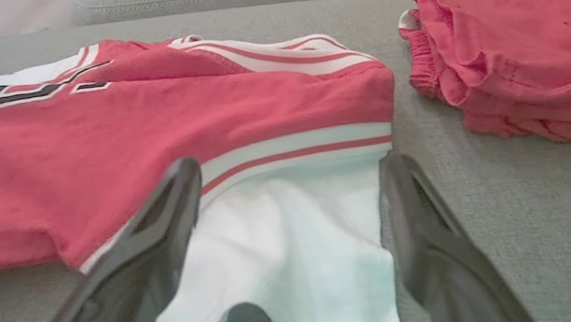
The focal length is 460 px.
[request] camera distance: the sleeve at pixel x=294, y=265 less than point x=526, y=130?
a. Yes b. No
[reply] a. Yes
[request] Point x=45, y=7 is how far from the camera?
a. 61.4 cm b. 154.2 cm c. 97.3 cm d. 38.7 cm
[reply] b. 154.2 cm
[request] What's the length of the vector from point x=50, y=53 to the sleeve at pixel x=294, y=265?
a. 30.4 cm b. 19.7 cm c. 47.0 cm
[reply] a. 30.4 cm
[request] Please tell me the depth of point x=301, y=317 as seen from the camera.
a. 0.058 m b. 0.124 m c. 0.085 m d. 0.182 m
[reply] d. 0.182 m
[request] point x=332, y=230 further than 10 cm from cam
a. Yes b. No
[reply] a. Yes
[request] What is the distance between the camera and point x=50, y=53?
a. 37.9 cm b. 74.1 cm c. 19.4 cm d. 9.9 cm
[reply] a. 37.9 cm
